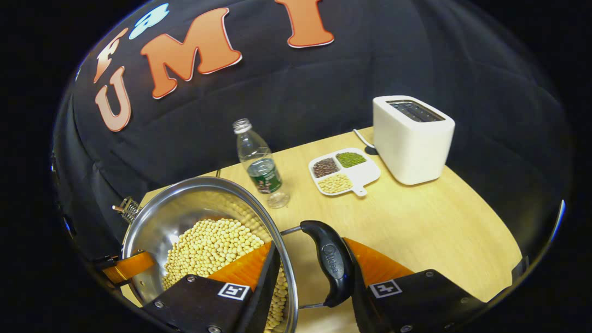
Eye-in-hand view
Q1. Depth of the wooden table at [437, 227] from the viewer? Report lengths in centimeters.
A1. 22.2

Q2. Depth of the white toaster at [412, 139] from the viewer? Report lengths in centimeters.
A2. 25.6

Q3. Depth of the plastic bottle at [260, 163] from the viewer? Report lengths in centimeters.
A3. 30.7

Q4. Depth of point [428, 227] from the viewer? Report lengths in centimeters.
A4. 23.2

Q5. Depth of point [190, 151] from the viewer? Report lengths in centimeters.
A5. 58.3

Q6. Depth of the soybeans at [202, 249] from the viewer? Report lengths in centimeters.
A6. 18.6

